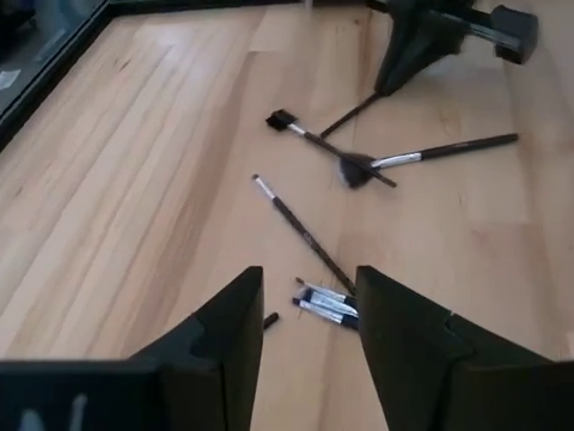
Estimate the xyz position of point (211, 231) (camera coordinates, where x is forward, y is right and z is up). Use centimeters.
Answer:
(31.5, -6.2, -1.3)

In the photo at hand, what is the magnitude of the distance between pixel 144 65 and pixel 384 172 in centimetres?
34.8

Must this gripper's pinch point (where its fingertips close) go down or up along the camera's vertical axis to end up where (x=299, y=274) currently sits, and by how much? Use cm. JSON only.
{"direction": "down", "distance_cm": 2.3}

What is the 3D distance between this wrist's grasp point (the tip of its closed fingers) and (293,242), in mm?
188

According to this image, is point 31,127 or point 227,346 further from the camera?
point 31,127

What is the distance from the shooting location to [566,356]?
0.225 metres

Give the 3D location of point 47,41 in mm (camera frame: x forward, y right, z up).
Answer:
(2499, -1584, 1149)

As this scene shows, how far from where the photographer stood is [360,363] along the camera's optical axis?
238 millimetres

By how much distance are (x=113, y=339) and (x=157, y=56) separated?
0.375m

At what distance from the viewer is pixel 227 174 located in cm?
35.2

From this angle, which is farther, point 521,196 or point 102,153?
point 102,153

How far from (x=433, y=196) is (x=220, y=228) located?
0.171 meters

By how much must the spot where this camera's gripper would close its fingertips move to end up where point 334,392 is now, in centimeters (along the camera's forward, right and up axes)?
(12.0, 2.1, -8.5)

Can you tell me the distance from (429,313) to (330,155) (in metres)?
0.283

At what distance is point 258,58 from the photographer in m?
0.462

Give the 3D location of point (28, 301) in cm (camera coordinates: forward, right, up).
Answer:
(29.7, -20.5, -6.8)

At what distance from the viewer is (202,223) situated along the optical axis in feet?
1.055

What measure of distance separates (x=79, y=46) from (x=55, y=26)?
2.663 meters

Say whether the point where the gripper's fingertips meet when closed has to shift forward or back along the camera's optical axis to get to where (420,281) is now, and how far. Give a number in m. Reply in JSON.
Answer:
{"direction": "forward", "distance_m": 0.155}

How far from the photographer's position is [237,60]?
0.465 meters

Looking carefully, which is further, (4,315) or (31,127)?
(31,127)

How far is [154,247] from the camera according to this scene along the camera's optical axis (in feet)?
1.025

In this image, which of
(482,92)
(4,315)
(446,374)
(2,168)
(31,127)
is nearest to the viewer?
(446,374)

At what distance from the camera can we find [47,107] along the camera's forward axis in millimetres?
463

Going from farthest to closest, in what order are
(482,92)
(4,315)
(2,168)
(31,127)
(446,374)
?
(31,127) > (2,168) > (482,92) > (4,315) > (446,374)

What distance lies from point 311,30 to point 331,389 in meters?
0.418

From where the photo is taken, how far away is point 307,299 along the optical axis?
26.5 centimetres
